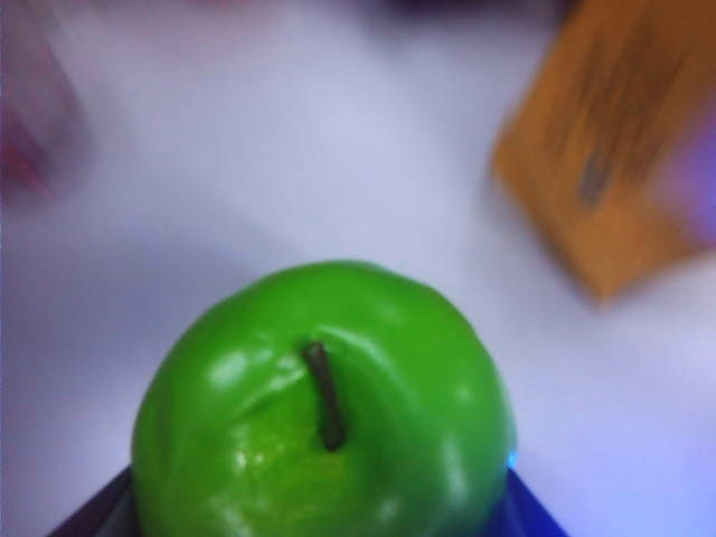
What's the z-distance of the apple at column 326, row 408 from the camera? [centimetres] 8.6 cm
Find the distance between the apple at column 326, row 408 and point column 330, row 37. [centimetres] 28.8 cm
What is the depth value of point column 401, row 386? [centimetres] 8.4 cm
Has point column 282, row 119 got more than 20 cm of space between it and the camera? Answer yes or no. yes
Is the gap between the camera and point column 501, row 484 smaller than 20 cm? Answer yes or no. yes
